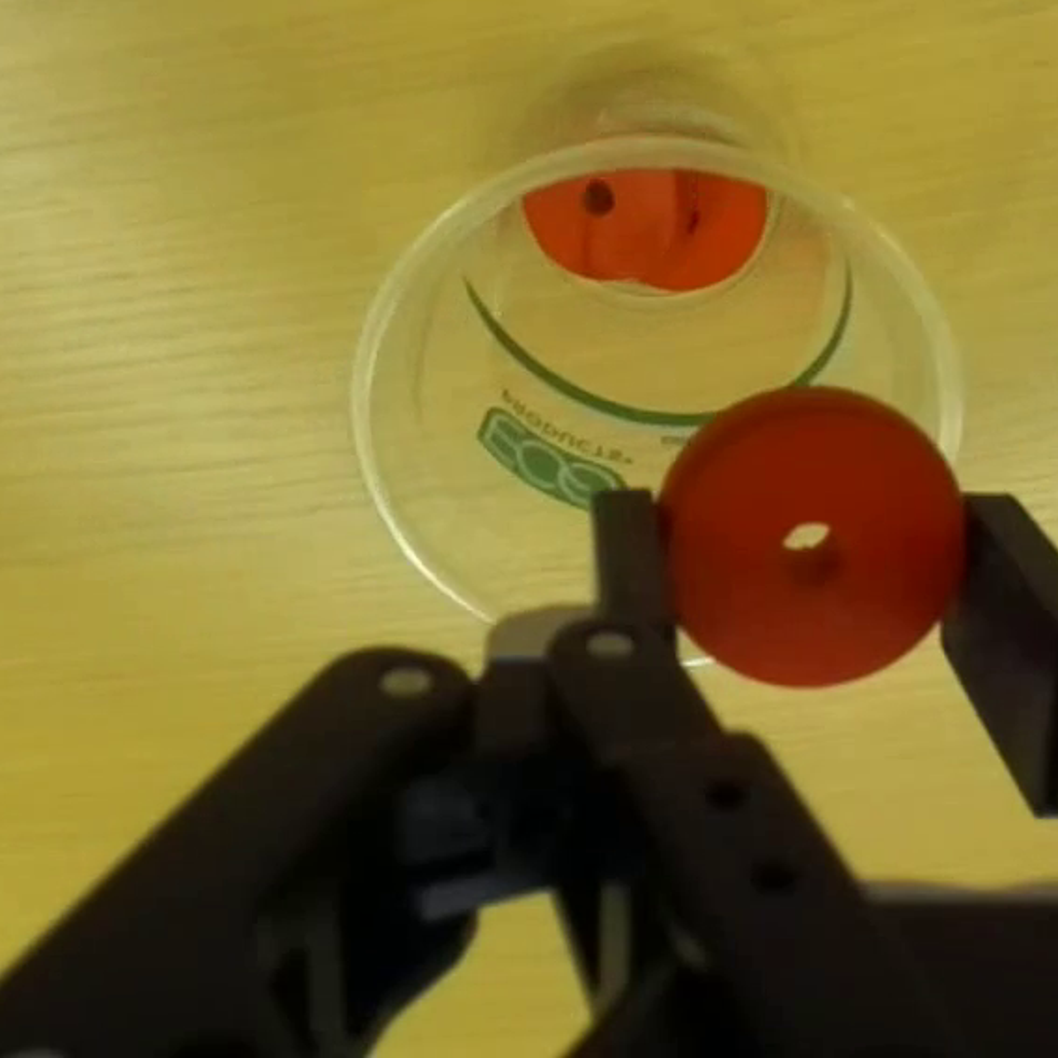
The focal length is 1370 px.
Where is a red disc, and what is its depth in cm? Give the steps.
Pixel: (818, 461)
Edge pixels: (797, 386), (834, 682)
Size in pixels = √((834 − 797)² + (682 − 386)²) = 298 px
Actual size ≈ 3.7 cm
Depth = focal length × actual size / size in pixels = 1370 × 3.7 / 298 = 17.0 cm
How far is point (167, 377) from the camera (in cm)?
33.9
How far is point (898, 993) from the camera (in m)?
0.076
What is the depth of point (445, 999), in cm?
46.4
